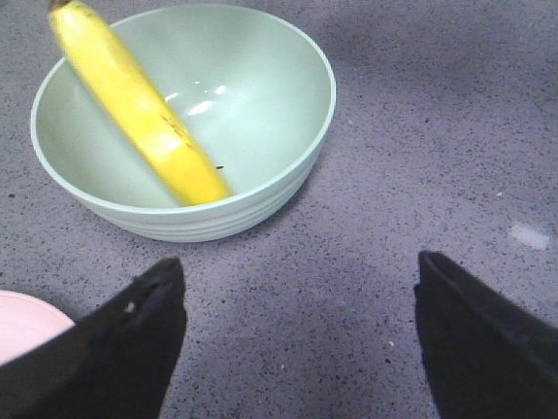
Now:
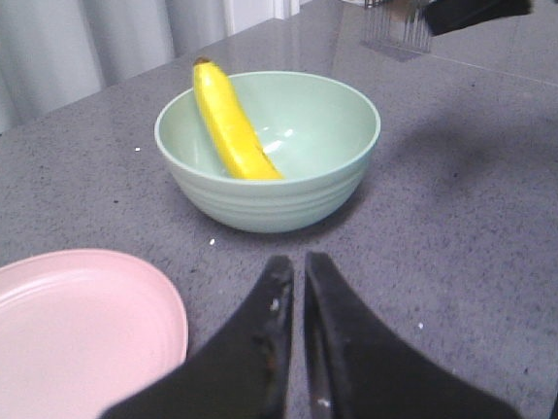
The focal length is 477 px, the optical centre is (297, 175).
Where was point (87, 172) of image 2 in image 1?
out of view
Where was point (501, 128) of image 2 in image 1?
[479, 46]
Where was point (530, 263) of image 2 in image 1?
[513, 240]
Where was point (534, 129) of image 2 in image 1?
[517, 45]
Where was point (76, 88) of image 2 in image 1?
out of view
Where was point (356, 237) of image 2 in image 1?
[313, 222]
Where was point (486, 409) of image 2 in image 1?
on the gripper
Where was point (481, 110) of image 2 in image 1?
[456, 20]
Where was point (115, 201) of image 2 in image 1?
[11, 195]
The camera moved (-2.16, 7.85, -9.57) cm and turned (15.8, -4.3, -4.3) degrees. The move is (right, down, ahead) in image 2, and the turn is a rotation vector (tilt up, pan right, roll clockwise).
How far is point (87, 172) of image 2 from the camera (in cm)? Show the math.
Same point in image 1: out of view, so can't triangulate
Depth ≈ 51.0 cm
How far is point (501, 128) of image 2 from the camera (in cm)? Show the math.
Same point in image 1: (479, 46)
Lens distortion: small
Corrected for the turn = (479, 46) rotated by (-15.8, 4.3, 4.3) degrees = (519, 194)
Disparity in y = 194 − 128 = 66 px
Pixels from centre = 194 − 175 = 19 px
Depth = (focal length × move down − pixels from centre × move ahead) ÷ disparity = (477 × 7.85 − 19 × (-9.57)) ÷ 66 = (3744.45 − (-181.83)) ÷ 66 = 3926.28 ÷ 66 = 59.5 cm
